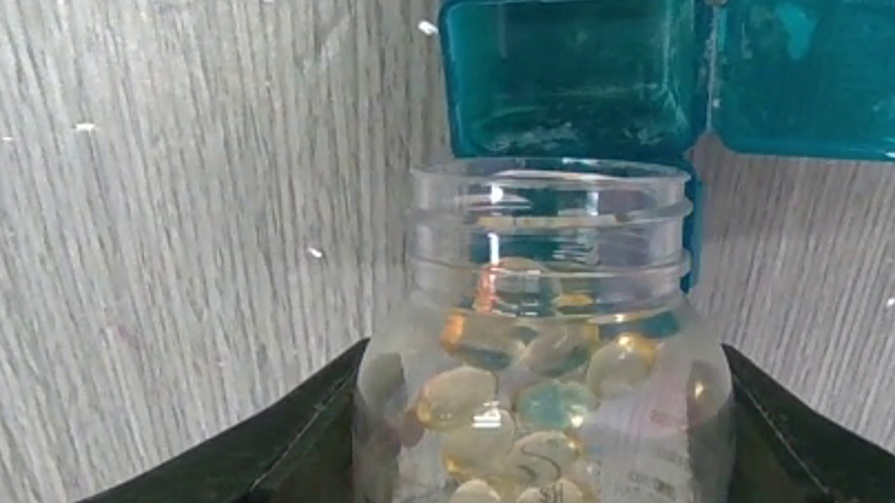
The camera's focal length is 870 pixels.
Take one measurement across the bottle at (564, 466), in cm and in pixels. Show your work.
Physical span ~ 4.6 cm
Edge pixels: (355, 466), (729, 466)
Apparent span = 729 - 355 = 374 px
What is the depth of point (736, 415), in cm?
11.4
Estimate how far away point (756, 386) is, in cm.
11.6
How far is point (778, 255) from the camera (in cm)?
17.7
